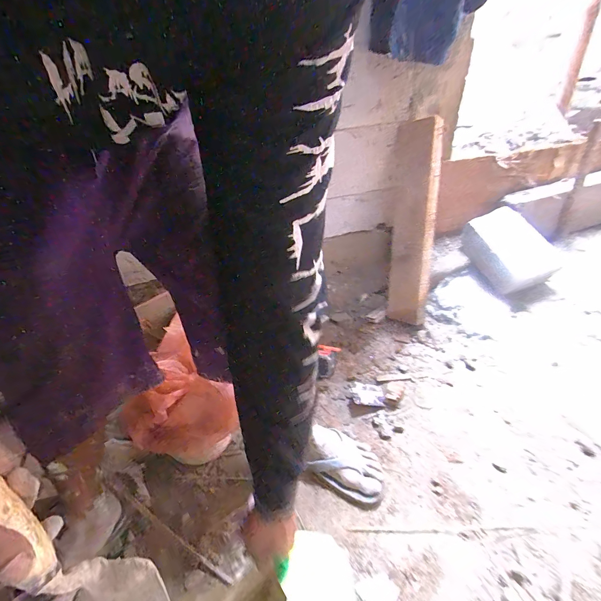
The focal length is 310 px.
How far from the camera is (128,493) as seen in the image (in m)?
0.722

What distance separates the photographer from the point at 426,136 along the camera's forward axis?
3.221 feet

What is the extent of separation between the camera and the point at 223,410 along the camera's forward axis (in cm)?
69.6

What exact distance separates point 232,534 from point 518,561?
55.9 cm

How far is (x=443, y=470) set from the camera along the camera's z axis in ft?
2.356

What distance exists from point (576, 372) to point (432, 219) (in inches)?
23.10

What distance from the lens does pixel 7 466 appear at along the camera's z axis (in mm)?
237

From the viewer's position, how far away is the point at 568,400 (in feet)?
2.642

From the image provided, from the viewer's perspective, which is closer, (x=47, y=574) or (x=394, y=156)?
(x=47, y=574)

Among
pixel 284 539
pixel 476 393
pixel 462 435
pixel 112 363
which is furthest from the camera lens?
pixel 476 393

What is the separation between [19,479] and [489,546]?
76.8 centimetres

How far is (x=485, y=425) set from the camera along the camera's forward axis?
0.789 m

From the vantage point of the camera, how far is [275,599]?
0.474 meters

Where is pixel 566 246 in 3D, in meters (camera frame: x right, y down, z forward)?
(1.268, -0.258, 1.474)

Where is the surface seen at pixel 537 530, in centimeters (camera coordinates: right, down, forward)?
(46.4, 45.2, 61.0)

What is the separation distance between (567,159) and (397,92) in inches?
46.54

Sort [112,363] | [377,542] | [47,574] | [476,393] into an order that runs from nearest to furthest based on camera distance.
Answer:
[47,574]
[112,363]
[377,542]
[476,393]

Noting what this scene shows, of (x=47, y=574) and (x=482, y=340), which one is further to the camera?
(x=482, y=340)

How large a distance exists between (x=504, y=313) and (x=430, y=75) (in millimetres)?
830

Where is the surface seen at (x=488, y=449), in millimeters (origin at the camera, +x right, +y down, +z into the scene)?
(451, 357, 743)

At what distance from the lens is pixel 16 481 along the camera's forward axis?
23.6 cm

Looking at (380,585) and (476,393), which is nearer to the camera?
(380,585)

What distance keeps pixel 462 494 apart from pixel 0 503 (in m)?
0.777
